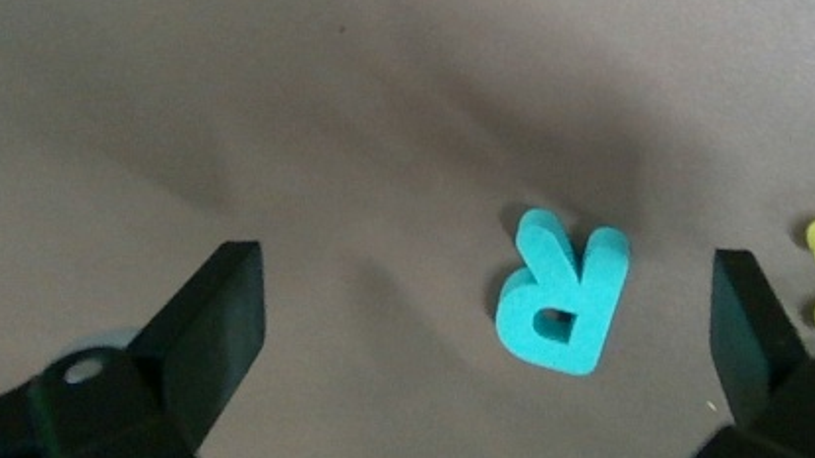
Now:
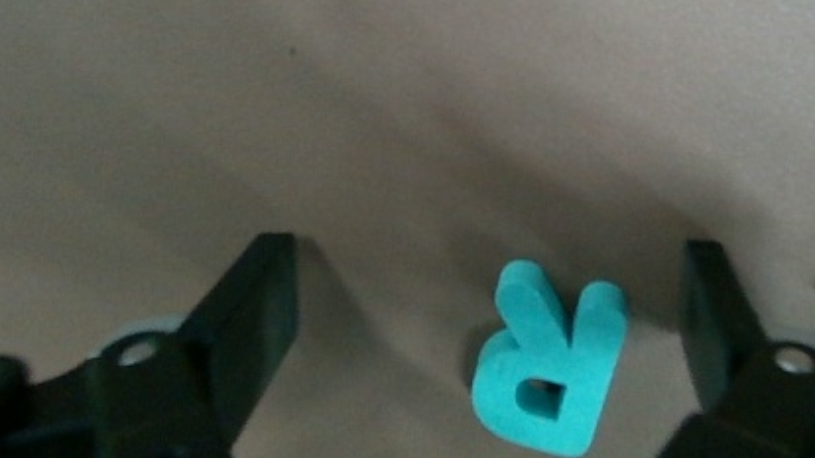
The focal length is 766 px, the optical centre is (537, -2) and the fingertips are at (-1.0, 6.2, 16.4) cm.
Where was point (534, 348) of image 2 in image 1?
[549, 283]
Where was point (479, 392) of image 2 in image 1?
[501, 319]
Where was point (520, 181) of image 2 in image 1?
[535, 140]
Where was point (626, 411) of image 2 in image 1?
[627, 338]
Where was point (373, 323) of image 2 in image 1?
[397, 255]
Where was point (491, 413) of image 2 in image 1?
[511, 337]
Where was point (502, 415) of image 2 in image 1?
[522, 339]
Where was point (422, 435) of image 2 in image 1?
[448, 354]
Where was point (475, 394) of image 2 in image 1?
[498, 321]
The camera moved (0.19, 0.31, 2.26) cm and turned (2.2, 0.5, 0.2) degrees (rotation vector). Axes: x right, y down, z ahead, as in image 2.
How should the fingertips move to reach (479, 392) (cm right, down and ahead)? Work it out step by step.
In image 1: (501, 319)
Lens distortion: small
Without the rotation = (501, 319) rotated by (-2.2, -0.5, -0.2) degrees = (495, 354)
Parallax in y = 354 - 392 = -38 px
Pixels from centre = 354 - (-2) = 356 px
Depth = (focal length · move down - pixels from centre · move ahead) / parallax = (766 · 0.31 - 356 · 2.26) / (-38) = (237.46 - 804.56) / (-38) = -567.1 / (-38) = 14.9 cm
Right of the camera = (x - centre x) · depth / focal length = (479 - 537) · 14.9 / 766 = -1.1 cm
Down from the camera = (y - centre y) · depth / focal length = (392 - (-2)) · 14.9 / 766 = 7.7 cm
Offset = (right, down, depth) - fingertips = (-1.1, 7.7, 14.9) - (-1.0, 6.2, 16.4) = (-0.1, 1.5, -1.5) cm
Would the fingertips close on that exact spot? maybe
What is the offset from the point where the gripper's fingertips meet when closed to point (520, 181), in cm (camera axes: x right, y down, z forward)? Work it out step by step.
In image 1: (535, 140)
Lens distortion: small
Without the rotation = (535, 140) rotated by (-2.2, -0.5, -0.2) degrees = (529, 171)
Parallax in y = 171 - 181 = -10 px
Pixels from centre = 171 - (-2) = 173 px
Depth = (focal length · move down - pixels from centre · move ahead) / parallax = (766 · 0.31 - 173 · 2.26) / (-10) = (237.46 - 390.98) / (-10) = -153.52 / (-10) = 15.4 cm
Right of the camera = (x - centre x) · depth / focal length = (520 - 537) · 15.4 / 766 = -0.3 cm
Down from the camera = (y - centre y) · depth / focal length = (181 - (-2)) · 15.4 / 766 = 3.7 cm
Offset = (right, down, depth) - fingertips = (-0.3, 3.7, 15.4) - (-1.0, 6.2, 16.4) = (0.7, -2.5, -1.0) cm
Would the fingertips close on that exact spot? no
